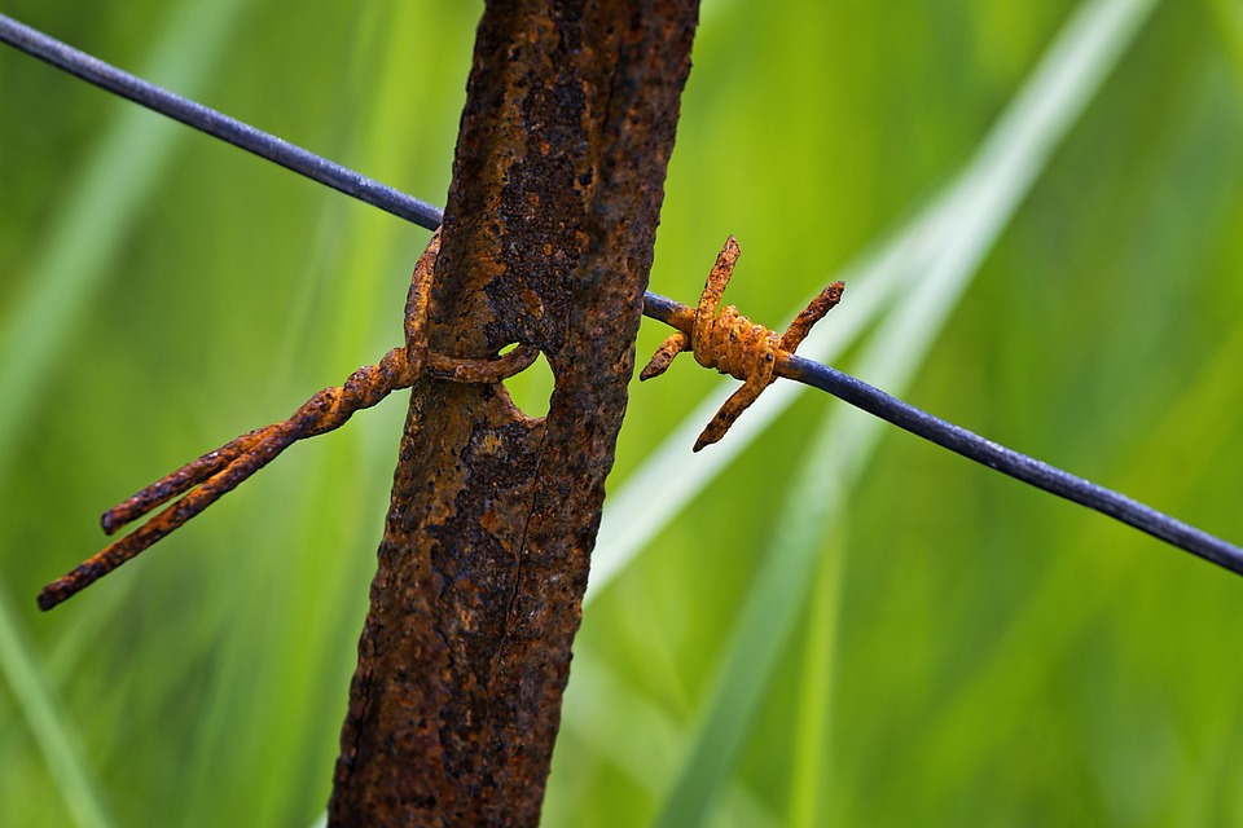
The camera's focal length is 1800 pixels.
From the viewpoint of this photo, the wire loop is 8.3in away.
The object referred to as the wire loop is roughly 2.6in long.
